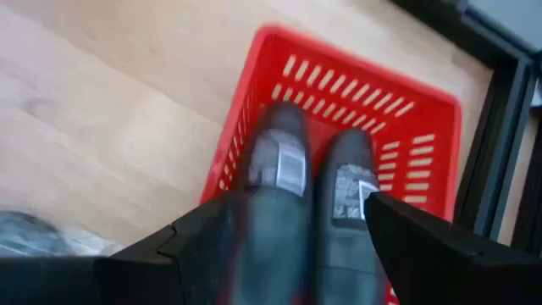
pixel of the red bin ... (423,127)
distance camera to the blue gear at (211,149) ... Can't see any blue gear
